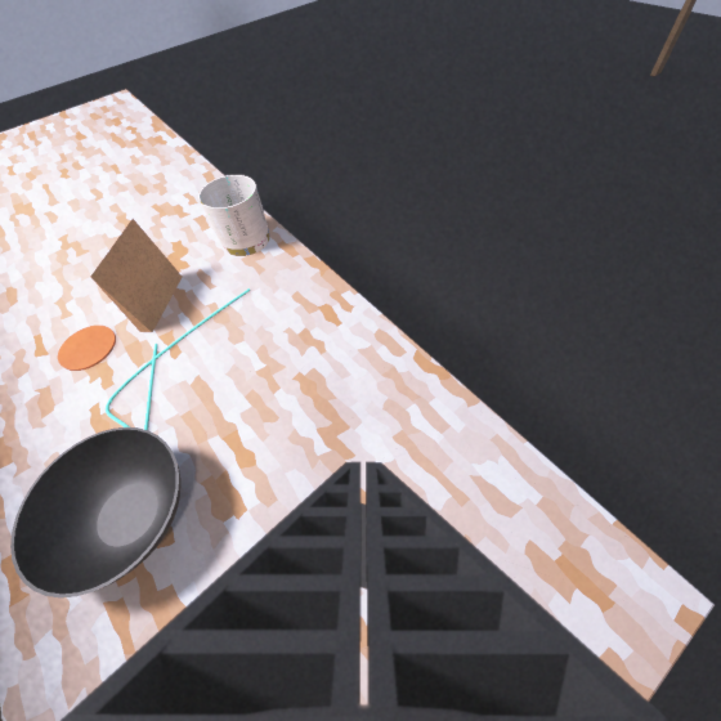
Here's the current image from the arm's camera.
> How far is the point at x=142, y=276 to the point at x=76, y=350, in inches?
6
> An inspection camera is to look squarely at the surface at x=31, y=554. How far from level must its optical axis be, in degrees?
23
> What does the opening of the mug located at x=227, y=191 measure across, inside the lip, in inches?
4
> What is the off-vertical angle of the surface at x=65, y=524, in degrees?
44
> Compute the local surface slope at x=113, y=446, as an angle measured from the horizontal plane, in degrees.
62
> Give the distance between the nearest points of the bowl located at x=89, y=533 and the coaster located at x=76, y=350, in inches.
7
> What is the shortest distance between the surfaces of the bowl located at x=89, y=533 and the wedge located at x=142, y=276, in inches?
8
